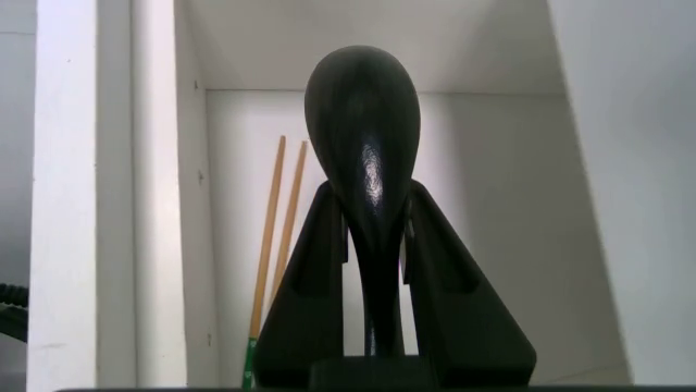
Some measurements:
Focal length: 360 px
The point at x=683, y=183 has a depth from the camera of 12.0 cm.
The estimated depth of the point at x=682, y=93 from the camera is 11.9 cm.
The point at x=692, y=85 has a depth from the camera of 11.7 cm.
